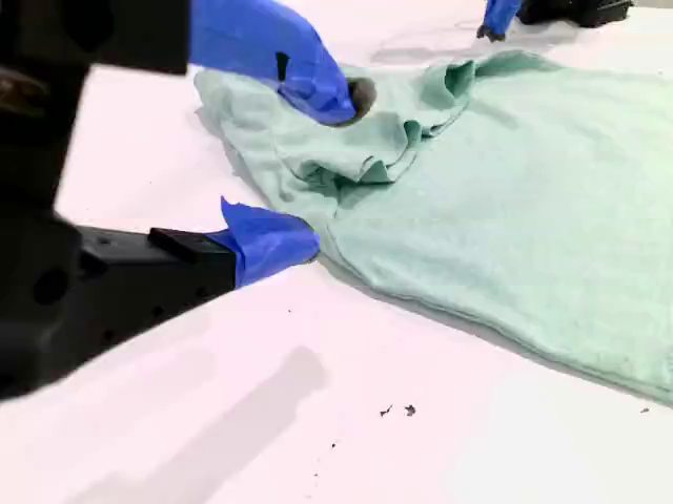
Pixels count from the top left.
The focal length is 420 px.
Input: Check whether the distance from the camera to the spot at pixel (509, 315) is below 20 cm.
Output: yes
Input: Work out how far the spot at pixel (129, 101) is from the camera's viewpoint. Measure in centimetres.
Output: around 19.3 cm
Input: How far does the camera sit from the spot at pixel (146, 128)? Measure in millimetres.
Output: around 170 mm
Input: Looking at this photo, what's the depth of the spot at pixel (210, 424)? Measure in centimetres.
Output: around 7.7 cm
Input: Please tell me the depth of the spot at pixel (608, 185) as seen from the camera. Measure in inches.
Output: around 4.4 in
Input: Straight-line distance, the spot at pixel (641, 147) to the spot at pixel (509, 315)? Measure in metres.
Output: around 0.082 m
